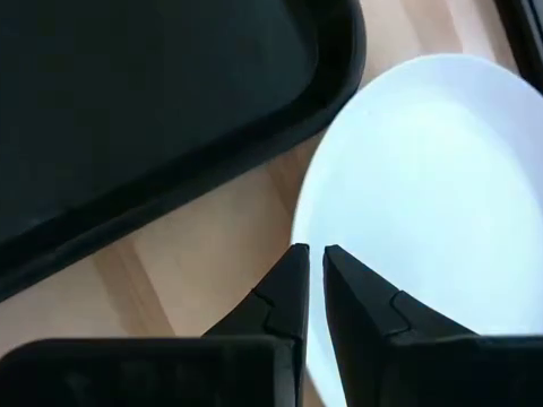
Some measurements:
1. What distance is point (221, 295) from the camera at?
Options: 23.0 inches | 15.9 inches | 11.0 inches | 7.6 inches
7.6 inches
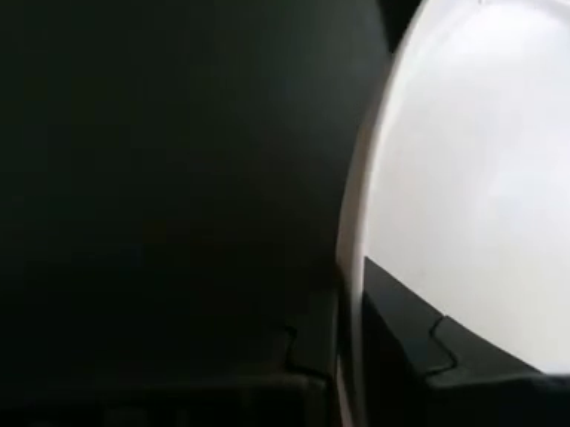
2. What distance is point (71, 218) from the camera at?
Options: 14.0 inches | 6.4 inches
6.4 inches
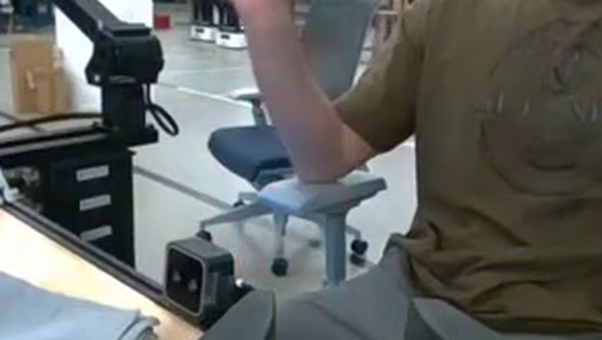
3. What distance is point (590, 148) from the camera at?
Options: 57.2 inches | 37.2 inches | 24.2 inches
24.2 inches
